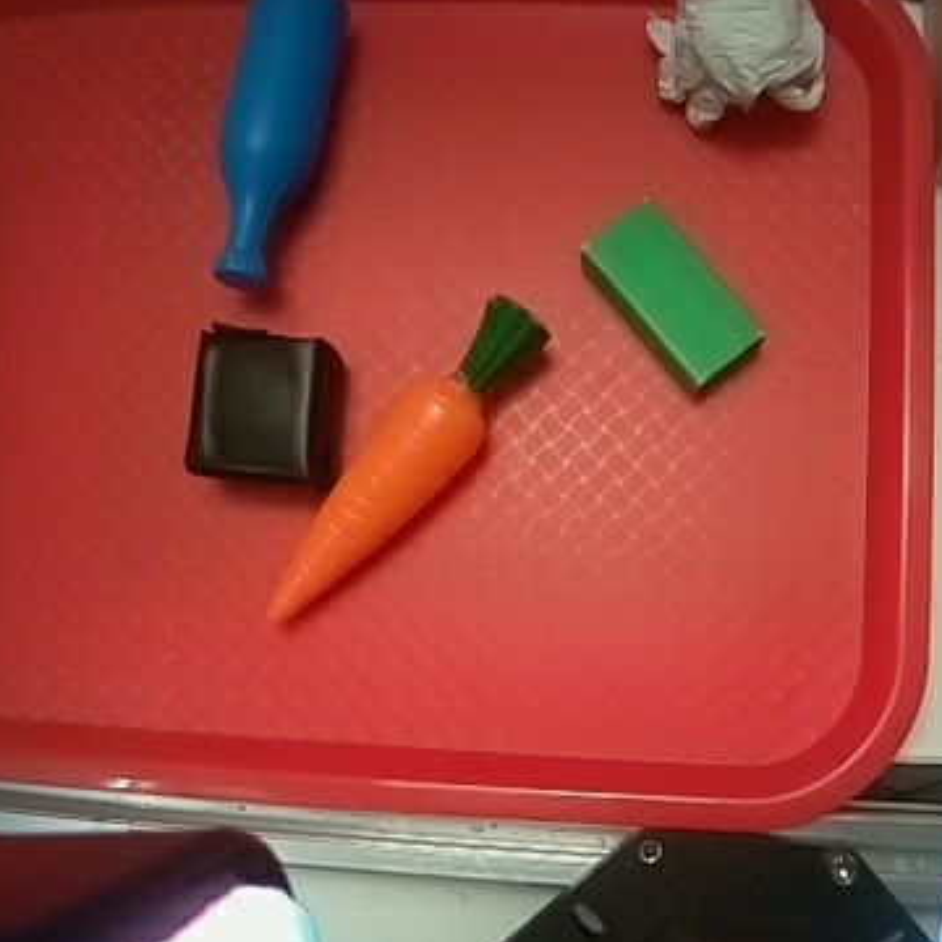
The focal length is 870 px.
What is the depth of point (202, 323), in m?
0.303
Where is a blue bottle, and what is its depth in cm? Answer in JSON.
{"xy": [281, 113], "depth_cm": 28.3}
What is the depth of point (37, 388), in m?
0.302
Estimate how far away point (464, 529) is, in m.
0.296
